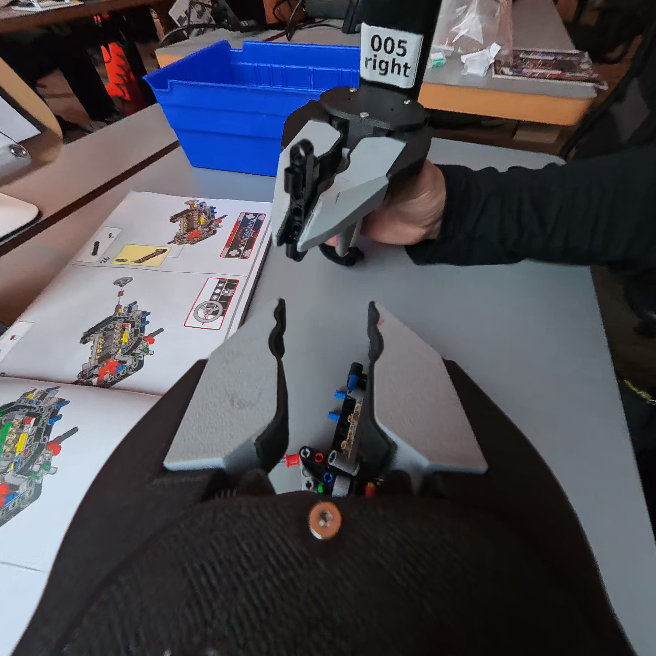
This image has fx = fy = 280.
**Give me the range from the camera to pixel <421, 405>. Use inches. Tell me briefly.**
Along the camera's viewing axis, pixel <421, 405> is 3.0 inches out.

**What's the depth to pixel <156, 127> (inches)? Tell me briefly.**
Pixel <156, 127> appears at a camera distance of 19.4 inches.

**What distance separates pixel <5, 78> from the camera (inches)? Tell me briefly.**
In this image, the depth of pixel <5, 78> is roughly 11.0 inches.

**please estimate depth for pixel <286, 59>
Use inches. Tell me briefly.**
The distance between the lens and pixel <286, 59> is 17.0 inches.

